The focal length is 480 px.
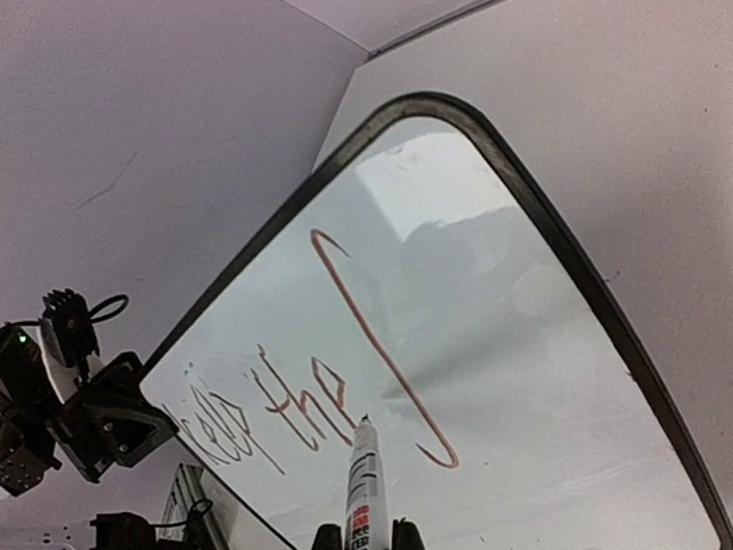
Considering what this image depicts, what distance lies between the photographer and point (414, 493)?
19.7cm

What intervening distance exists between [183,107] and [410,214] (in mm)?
626

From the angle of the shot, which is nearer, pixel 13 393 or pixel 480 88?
pixel 13 393

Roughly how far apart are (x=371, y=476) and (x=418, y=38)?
60.1cm

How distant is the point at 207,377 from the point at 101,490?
24.53 inches

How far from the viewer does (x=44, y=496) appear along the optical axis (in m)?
0.602

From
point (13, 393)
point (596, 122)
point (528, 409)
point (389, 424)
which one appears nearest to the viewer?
point (528, 409)

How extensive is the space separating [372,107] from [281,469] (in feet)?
1.665

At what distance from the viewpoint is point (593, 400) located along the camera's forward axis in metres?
0.127

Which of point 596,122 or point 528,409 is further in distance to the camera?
point 596,122

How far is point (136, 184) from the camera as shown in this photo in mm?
621

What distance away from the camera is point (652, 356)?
0.708 feet

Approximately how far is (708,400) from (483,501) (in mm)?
119

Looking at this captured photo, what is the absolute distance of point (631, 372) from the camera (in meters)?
0.117

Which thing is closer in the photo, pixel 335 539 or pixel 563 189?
pixel 335 539

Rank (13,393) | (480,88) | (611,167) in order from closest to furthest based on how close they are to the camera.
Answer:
(611,167) < (13,393) < (480,88)

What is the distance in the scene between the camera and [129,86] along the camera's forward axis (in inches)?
23.47

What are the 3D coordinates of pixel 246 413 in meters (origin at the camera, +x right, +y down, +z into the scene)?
(-0.061, 0.070, 0.232)

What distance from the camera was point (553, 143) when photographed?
1.081 feet

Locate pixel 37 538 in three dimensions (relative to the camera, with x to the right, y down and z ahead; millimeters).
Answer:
(-398, 309, 424)

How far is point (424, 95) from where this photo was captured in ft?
0.356

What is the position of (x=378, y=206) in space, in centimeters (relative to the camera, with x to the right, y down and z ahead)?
(0.3, -1.9, 13.1)

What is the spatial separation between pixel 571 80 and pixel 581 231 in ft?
0.444
